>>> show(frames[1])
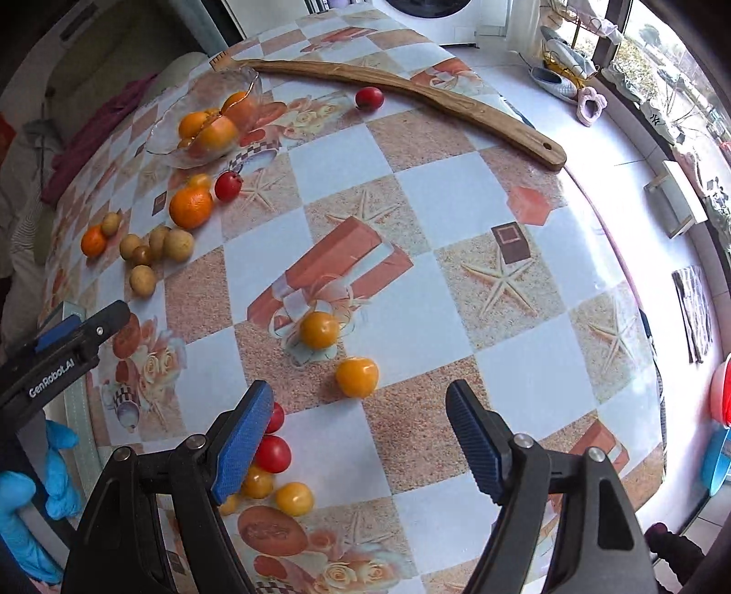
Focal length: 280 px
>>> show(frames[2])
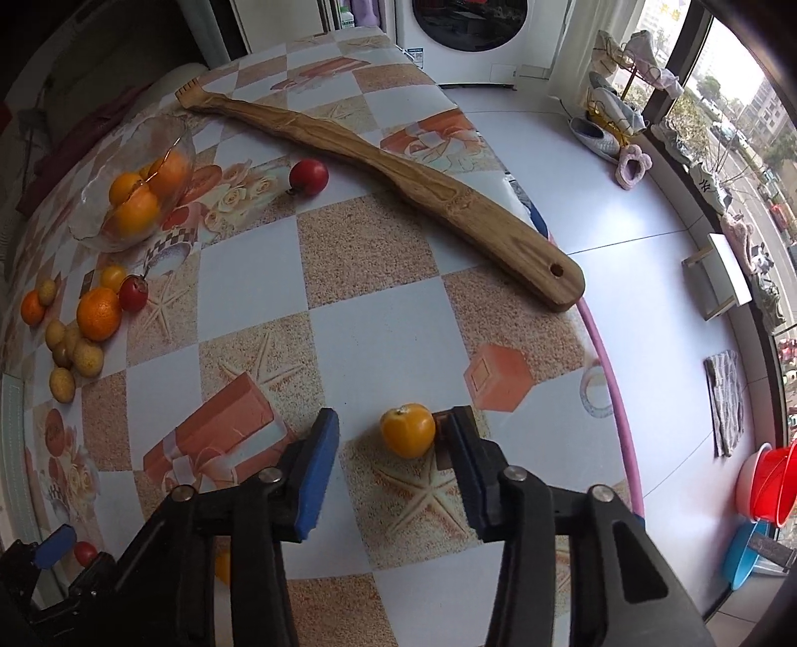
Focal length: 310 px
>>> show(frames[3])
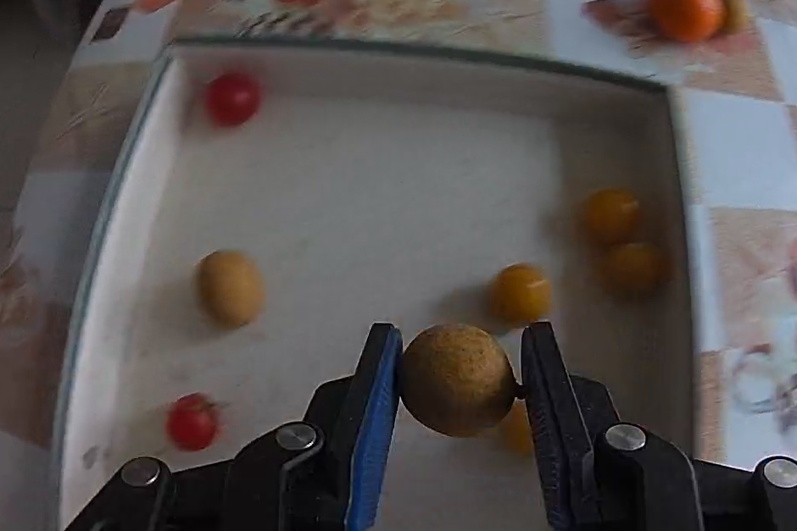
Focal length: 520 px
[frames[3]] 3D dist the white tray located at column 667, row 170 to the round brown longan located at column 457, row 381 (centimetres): 12.4
